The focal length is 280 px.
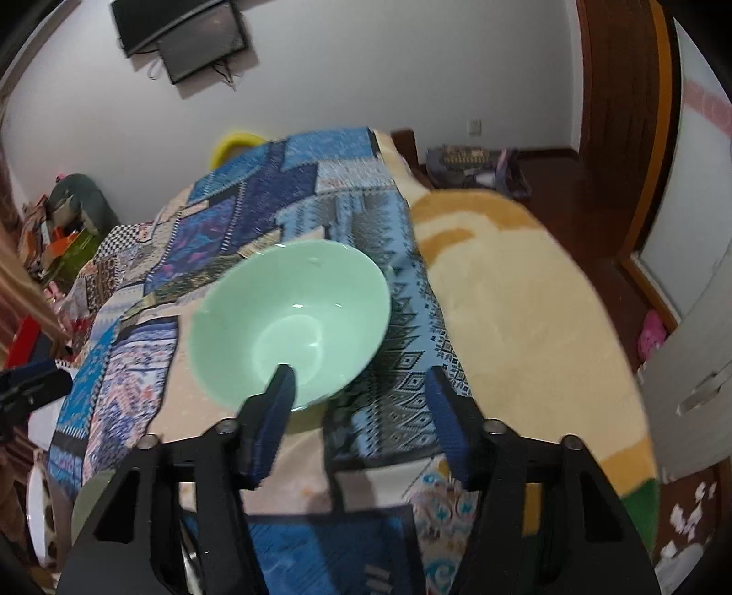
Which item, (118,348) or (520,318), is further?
(118,348)

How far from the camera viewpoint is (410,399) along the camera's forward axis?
162 mm

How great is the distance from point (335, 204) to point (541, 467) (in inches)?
15.31

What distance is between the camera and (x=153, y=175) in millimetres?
1140

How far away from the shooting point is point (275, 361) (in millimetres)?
217

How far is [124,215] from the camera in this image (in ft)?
4.043

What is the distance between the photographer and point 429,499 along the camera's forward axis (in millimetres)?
124

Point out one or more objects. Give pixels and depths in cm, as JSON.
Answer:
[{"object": "dark wooden floor", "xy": [595, 229], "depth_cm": 96.4}, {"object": "pale green bowl", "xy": [293, 316], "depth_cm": 24.4}]

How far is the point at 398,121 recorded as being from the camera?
123.8 centimetres

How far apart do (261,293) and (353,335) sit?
0.306 ft

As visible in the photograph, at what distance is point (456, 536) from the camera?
0.107m

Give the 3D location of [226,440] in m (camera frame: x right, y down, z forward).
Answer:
(-0.037, 0.039, 0.067)

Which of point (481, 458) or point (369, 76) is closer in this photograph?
point (481, 458)

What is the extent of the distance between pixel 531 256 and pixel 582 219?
4.429 ft

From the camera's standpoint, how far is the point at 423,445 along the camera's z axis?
13.9 centimetres

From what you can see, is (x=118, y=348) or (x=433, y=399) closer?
(x=433, y=399)

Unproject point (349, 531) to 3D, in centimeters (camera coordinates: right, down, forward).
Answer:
(-0.4, 12.9, 12.2)

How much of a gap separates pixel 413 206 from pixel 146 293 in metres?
0.534
